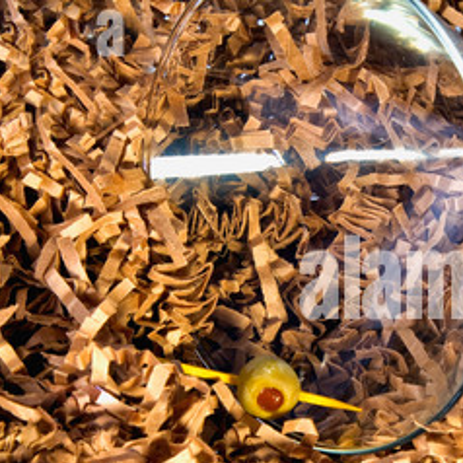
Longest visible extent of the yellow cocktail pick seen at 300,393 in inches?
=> 2.1 inches
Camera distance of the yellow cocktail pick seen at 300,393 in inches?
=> 16.1 inches
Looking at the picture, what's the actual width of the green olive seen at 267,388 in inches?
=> 0.7 inches
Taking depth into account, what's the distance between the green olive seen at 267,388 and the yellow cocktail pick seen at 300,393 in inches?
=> 0.4 inches
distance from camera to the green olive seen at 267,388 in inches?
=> 15.9 inches
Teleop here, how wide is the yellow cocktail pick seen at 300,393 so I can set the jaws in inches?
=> 0.1 inches
